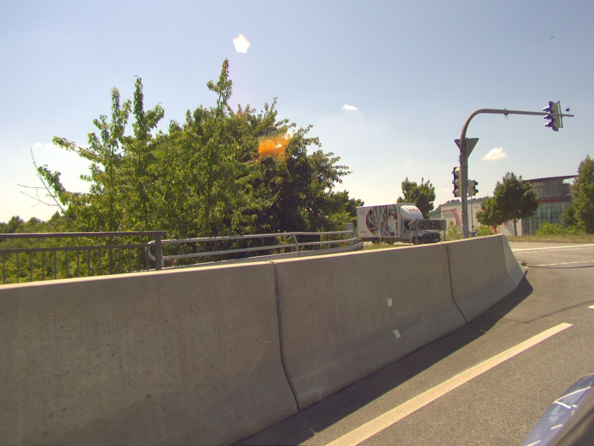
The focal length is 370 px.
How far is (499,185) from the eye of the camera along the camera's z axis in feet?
166

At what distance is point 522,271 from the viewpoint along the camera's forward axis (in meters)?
9.57

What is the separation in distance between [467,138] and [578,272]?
19.4 ft

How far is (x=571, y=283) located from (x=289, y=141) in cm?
940

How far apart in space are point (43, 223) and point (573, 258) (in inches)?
673

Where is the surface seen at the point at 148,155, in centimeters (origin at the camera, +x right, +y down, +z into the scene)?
(-368, -160, 886)

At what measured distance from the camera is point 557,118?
18.3 meters

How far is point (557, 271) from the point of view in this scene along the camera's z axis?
10715 mm

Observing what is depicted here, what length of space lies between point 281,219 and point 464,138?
24.5ft

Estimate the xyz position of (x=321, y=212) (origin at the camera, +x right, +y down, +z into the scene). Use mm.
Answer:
(1024, -434, 15874)

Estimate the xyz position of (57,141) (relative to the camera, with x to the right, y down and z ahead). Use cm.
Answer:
(-421, -139, 619)

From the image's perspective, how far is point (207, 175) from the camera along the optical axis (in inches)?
322

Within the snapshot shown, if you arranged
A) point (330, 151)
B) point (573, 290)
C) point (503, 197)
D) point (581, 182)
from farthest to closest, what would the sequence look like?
point (503, 197)
point (581, 182)
point (330, 151)
point (573, 290)

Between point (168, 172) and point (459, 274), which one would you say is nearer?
point (459, 274)

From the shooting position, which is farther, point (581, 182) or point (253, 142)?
point (581, 182)

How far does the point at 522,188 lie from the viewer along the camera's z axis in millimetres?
48164

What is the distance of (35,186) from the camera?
19.6ft

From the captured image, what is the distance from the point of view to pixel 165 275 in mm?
5609

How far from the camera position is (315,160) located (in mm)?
14580

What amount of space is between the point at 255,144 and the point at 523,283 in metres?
9.16

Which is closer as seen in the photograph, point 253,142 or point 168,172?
point 168,172

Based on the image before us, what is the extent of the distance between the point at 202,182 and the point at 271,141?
6.96 m

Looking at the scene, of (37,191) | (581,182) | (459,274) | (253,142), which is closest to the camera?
(459,274)
